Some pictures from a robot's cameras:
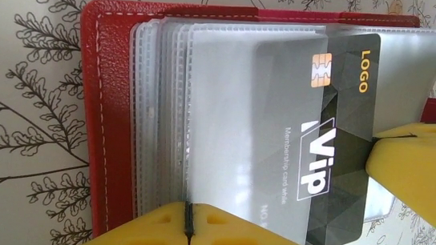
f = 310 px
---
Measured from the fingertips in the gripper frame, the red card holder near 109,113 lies 2 centimetres to the left, 3 centimetres up and 0 centimetres forward.
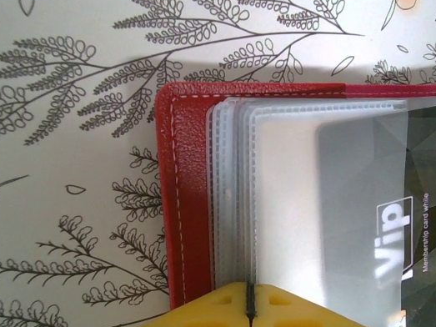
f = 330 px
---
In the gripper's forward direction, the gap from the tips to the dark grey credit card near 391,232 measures 2 centimetres.
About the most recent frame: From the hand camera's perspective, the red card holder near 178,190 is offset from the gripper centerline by 3 centimetres up.
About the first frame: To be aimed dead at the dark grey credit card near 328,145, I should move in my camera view up.
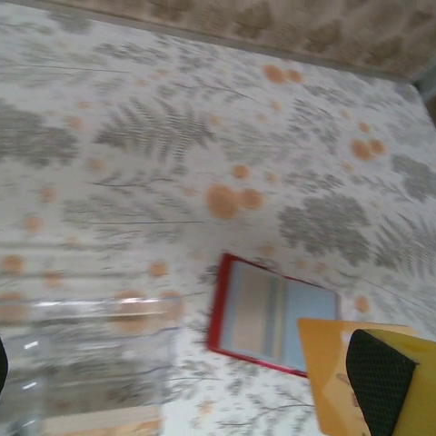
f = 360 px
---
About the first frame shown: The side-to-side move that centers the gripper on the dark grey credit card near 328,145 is 5 centimetres to the right.
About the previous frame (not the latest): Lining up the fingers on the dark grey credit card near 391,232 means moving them 5 centimetres to the right and 1 centimetre up.
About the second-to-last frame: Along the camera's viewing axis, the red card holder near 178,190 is 8 centimetres out.
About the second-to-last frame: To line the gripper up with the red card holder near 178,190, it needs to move 2 centimetres to the left.
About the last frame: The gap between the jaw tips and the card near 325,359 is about 14 centimetres.
